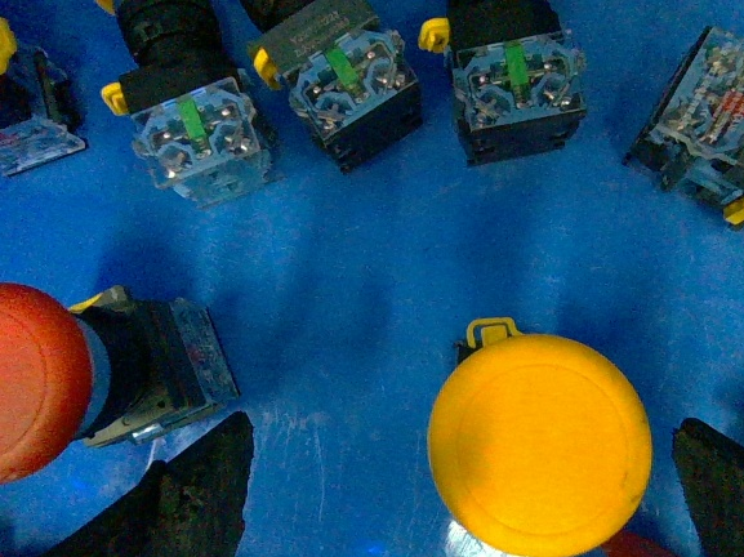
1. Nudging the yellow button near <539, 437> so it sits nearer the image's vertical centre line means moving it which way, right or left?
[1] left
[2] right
1
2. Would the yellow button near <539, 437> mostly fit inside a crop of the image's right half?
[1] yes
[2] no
1
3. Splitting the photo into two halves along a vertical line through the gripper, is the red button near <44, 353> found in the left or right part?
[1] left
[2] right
1
